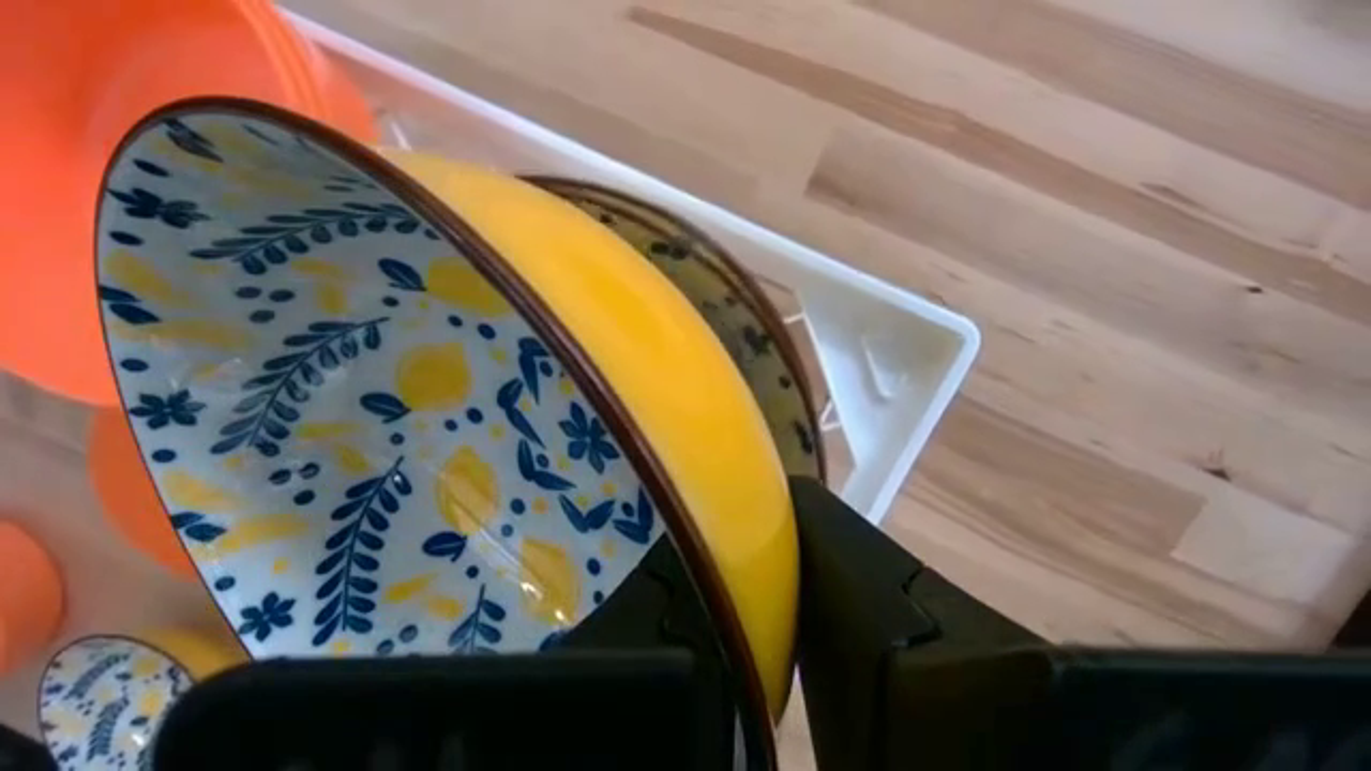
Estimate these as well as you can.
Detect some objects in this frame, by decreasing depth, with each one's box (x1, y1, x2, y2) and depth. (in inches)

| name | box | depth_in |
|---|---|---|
| orange cup | [0, 520, 64, 675] | 16.8 |
| orange cup | [88, 407, 197, 580] | 15.1 |
| white plastic dish rack | [285, 11, 979, 523] | 8.1 |
| orange plastic bowl | [0, 0, 375, 405] | 7.6 |

